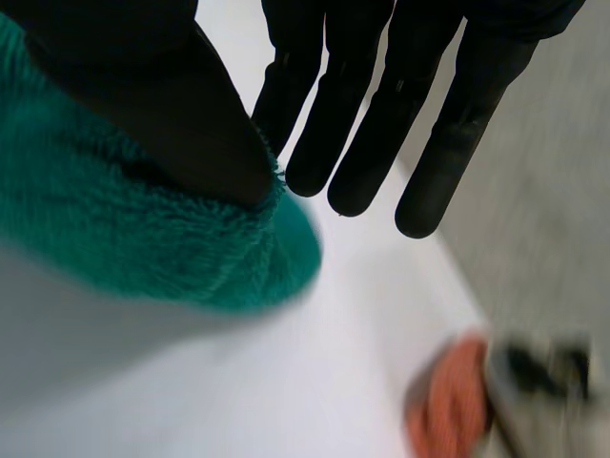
**What depth would a depth sensor at the camera report for the point at (414,251)?
(1) 11.2 inches
(2) 34.6 inches
(3) 19.6 inches
(4) 6.4 inches**
3

**Please determine whether the point at (321,156) is closer to the camera than the point at (484,284).
(1) Yes
(2) No**
1

**Is the point at (234,434) more in the foreground than the point at (536,169)?
(1) Yes
(2) No**
1

**Let me know whether the point at (531,259) is farther from the camera than 10 inches.
(1) Yes
(2) No**
1

**Between the point at (536,169) and the point at (531,259), what's the distance?
(1) 7.9 inches
(2) 5.4 inches**
2

**How far is the point at (606,328) from me, looking through this camera?
(1) 38.5 inches
(2) 11.9 inches
(3) 21.4 inches**
3

